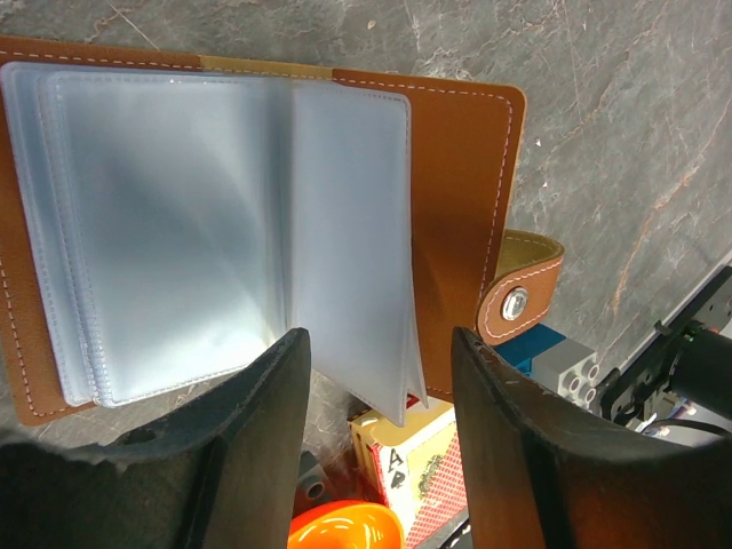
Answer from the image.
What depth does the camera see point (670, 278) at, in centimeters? Close to 38.1 cm.
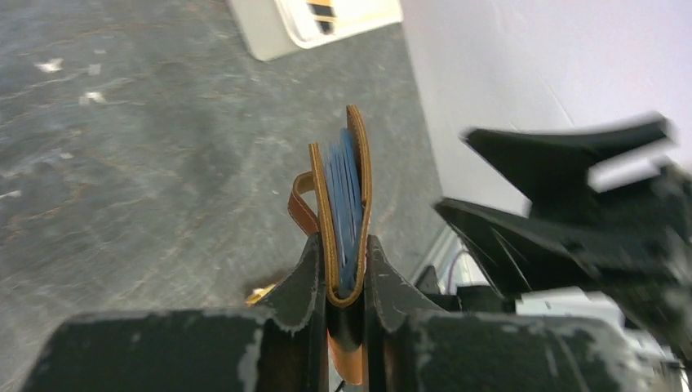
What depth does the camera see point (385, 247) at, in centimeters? Close to 50.9 cm.
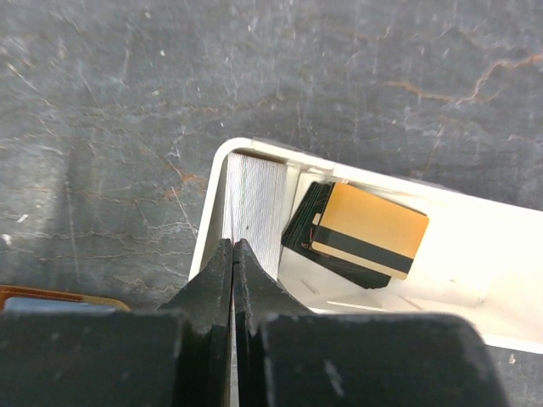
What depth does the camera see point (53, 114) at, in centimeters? Close to 23.1 cm.
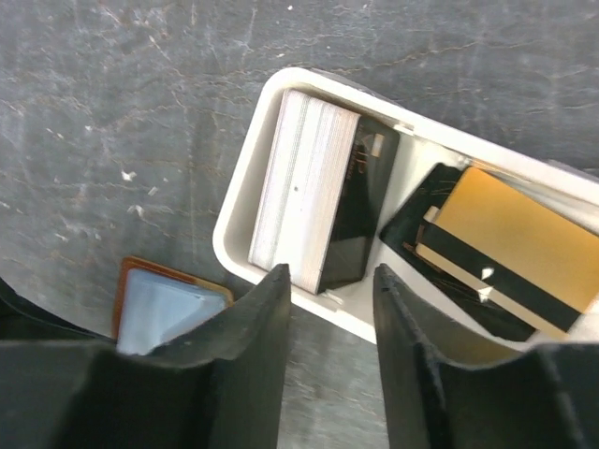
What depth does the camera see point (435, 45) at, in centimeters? Close to 21.1 cm.
